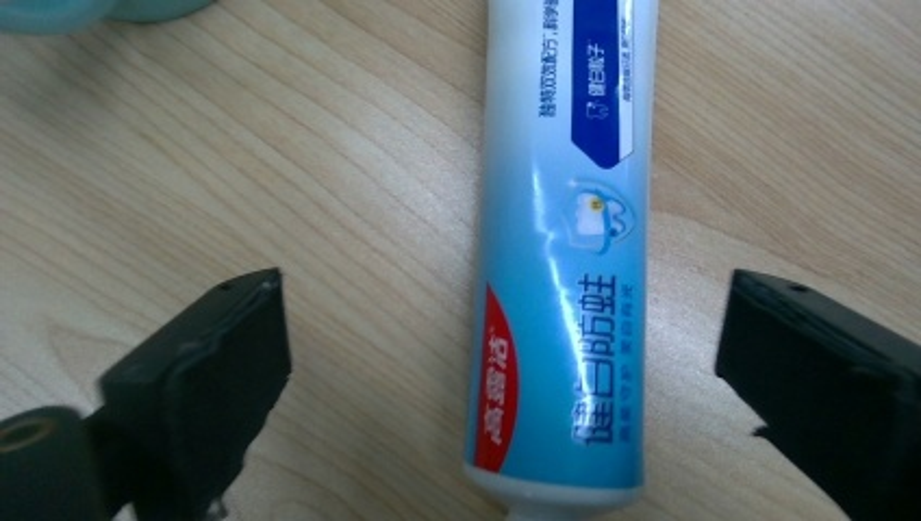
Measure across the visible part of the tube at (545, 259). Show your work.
Real size ≈ 3.5 cm
Edges: (479, 257), (644, 262)
Size in the image = √((644 − 479)² + (262 − 257)²) = 165 px
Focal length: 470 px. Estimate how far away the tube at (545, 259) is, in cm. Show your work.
Distance from the camera = focal length × real size / size in the image = 470 × 3.5 / 165 = 10.0 cm
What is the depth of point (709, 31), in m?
0.14
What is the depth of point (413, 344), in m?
0.13
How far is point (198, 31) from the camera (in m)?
0.14
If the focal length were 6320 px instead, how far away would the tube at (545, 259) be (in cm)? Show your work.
Distance from the camera = focal length × real size / size in the image = 6320 × 3.5 / 165 = 134.1 cm
